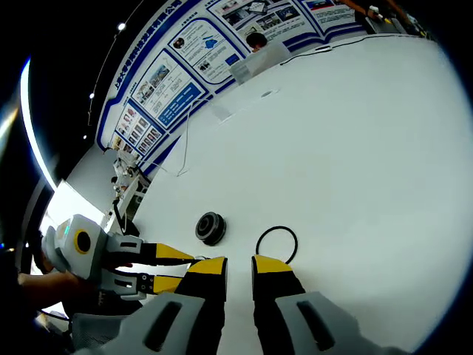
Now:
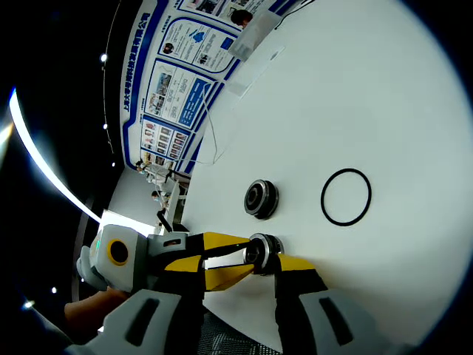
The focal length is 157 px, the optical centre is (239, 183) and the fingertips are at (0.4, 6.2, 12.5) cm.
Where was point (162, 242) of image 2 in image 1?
[119, 242]
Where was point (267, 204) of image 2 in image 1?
[215, 234]
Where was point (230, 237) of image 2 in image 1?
[178, 252]
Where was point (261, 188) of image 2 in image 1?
[213, 220]
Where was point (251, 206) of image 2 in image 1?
[201, 232]
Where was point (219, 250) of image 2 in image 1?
[166, 260]
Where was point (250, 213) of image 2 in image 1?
[199, 238]
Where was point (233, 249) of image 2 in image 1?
[178, 262]
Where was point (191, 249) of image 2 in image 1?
[144, 254]
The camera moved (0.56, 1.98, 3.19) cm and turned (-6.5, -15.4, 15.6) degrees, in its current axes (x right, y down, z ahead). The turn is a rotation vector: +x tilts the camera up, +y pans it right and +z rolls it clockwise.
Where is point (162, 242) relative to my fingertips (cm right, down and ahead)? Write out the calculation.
In image 1: (119, 242)
Lens distortion: too large to triangulate
Depth by eye ≈ 16.0 cm
Right of the camera ≈ -9.2 cm
Down from the camera ≈ 7.1 cm
From the fingertips = (right, down, depth) - fingertips = (-9.2, 7.1, 16.0) - (0.4, 6.2, 12.5) = (-9.6, 0.9, 3.5) cm
Between the fingers? no
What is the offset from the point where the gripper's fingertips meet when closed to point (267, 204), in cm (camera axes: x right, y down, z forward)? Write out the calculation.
In image 1: (215, 234)
Lens distortion: too large to triangulate
Depth by eye ≈ 16.1 cm
Right of the camera = (x - centre x) × depth / focal length = (267 - 239) × 16.1 / 157 = 2.9 cm
Down from the camera = (y - centre y) × depth / focal length = (204 - 183) × 16.1 / 157 = 2.2 cm
From the fingertips = (right, down, depth) - fingertips = (2.9, 2.2, 16.1) - (0.4, 6.2, 12.5) = (2.5, -4.0, 3.6) cm
Between the fingers? no
